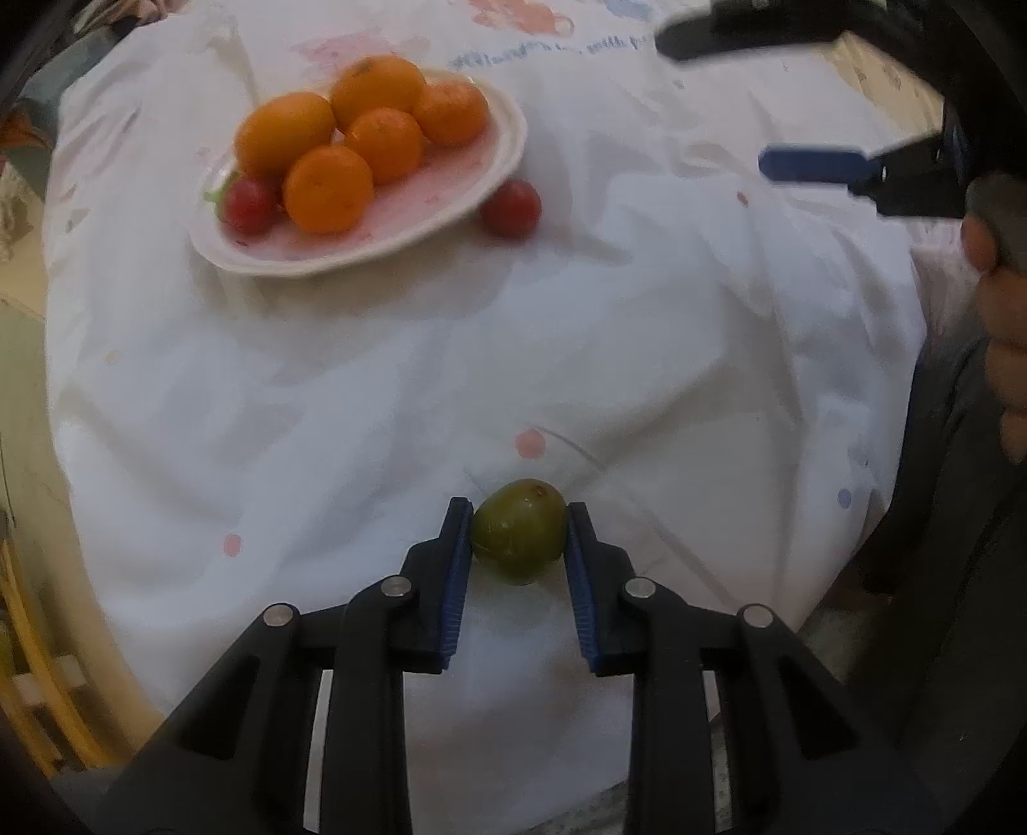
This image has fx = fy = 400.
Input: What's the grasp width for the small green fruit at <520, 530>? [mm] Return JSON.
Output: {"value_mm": 31}
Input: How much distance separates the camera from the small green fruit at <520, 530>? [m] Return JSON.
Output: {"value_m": 0.107}
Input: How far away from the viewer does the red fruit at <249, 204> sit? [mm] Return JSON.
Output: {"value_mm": 148}
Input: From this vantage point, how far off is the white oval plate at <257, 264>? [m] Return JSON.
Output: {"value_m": 0.140}
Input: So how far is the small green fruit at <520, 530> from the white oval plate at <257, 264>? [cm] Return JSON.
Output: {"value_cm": 15.6}
